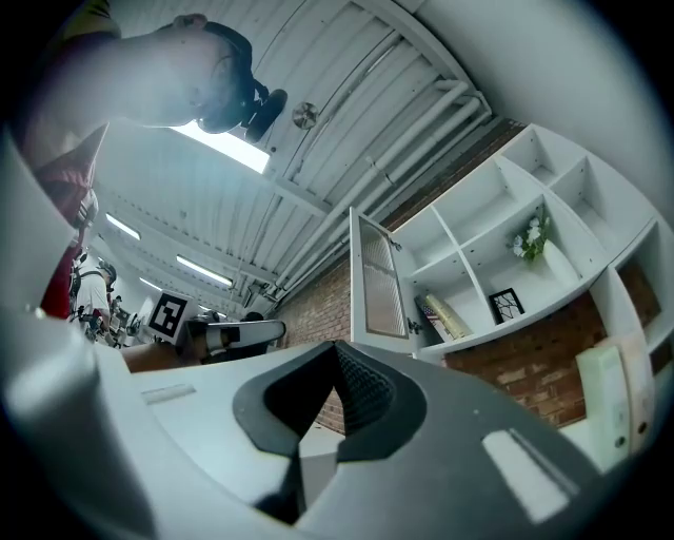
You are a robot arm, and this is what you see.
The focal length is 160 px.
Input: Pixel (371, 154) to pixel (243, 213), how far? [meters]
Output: 1.76 m
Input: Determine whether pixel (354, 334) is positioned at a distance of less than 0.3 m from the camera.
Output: no
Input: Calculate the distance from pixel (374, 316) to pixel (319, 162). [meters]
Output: 1.59 m
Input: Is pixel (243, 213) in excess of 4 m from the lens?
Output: no
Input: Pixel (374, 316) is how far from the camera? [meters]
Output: 0.48 m
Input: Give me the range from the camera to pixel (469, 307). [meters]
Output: 0.59 m
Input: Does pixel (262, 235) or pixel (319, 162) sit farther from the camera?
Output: pixel (262, 235)
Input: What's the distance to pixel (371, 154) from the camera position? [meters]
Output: 1.36 m
